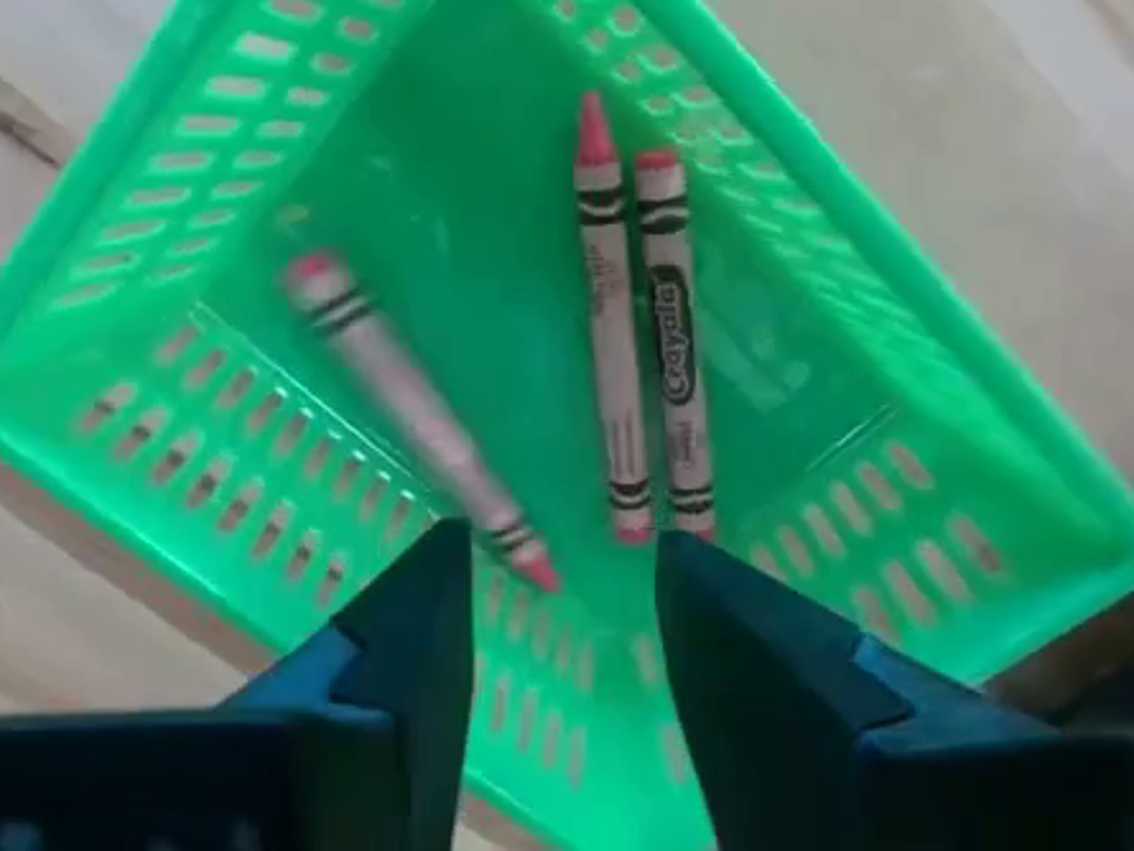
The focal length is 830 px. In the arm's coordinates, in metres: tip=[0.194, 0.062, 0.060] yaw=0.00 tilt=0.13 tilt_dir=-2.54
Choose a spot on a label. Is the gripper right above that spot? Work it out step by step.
Label: pixel (671, 289)
Going straight down, the gripper lands at: (595, 383)
Gap right in the picture: about 0.014 m
Gap up in the picture: about 0.020 m
Picture right, in the arm's axes = (cos(yaw), sin(yaw)) = (cos(0.00), sin(0.00)) = (1.000, 0.000)
Picture up, in the arm's axes = (-sin(yaw), cos(yaw)) = (0.000, 1.000)
Move = gap right * picture right + gap up * picture up = 0.014 * (1.000, 0.000) + 0.020 * (0.000, 1.000) = (0.014, 0.020) m
Goal = tip + move = (0.194, 0.062) + (0.014, 0.020) = (0.208, 0.082) m
Distance to move = sqrt(0.014^2 + 0.020^2) = 0.024 m
Lined up (within 0.02 m)? 0.024 >= 0.02, so no
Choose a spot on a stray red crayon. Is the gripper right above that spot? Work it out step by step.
Stray red crayon: pixel (330, 299)
Going straight down, the gripper lands at: (595, 383)
Gap right in the picture: about -0.053 m
Gap up in the picture: about 0.016 m
Picture right, in the arm's axes = (cos(yaw), sin(yaw)) = (cos(0.00), sin(0.00)) = (1.000, 0.000)
Picture up, in the arm's axes = (-sin(yaw), cos(yaw)) = (0.000, 1.000)
Move = gap right * picture right + gap up * picture up = -0.053 * (1.000, 0.000) + 0.016 * (0.000, 1.000) = (-0.053, 0.016) m
Goal = tip + move = (0.194, 0.062) + (-0.053, 0.016) = (0.141, 0.078) m
Distance to move = sqrt((-0.053)^2 + 0.016^2) = 0.055 m
Lined up (within 0.02 m)? 0.055 >= 0.02, so no
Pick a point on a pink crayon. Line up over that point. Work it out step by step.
Pink crayon: pixel (602, 192)
Going straight down, the gripper lands at: (595, 383)
Gap right in the picture: about 0.000 m
Gap up in the picture: about 0.038 m
Picture right, in the arm's axes = (cos(yaw), sin(yaw)) = (cos(0.00), sin(0.00)) = (1.000, 0.000)
Picture up, in the arm's axes = (-sin(yaw), cos(yaw)) = (0.000, 1.000)
Move = gap right * picture right + gap up * picture up = 0.000 * (1.000, 0.000) + 0.038 * (0.000, 1.000) = (0.000, 0.038) m
Goal = tip + move = (0.194, 0.062) + (0.000, 0.038) = (0.194, 0.100) m
Distance to move = sqrt(0.000^2 + 0.038^2) = 0.038 m
Lined up to begin with (within 0.02 m)? 0.038 >= 0.02, so no
